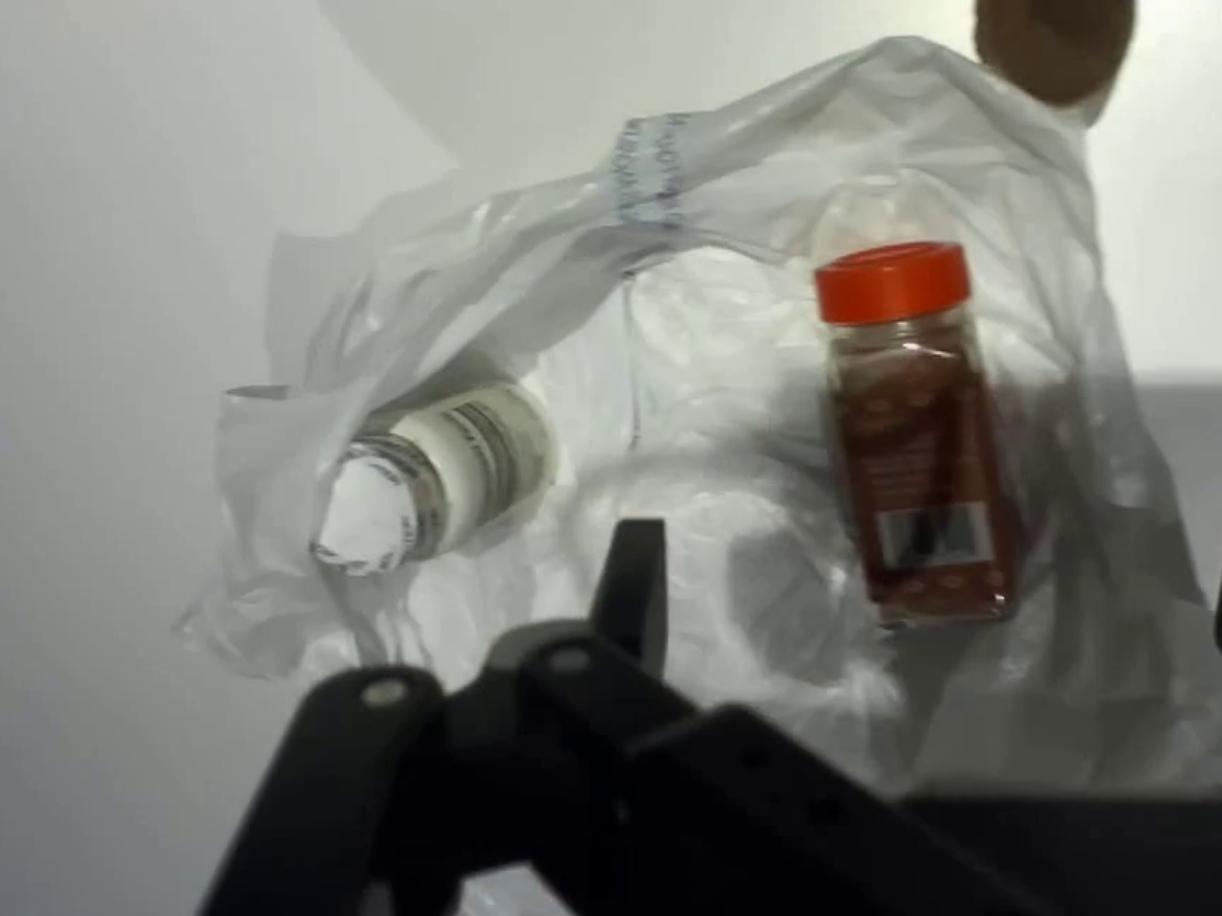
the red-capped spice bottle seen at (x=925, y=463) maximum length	10.8 cm
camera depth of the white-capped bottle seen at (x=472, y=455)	30.9 cm
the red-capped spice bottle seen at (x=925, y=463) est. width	4.5 cm
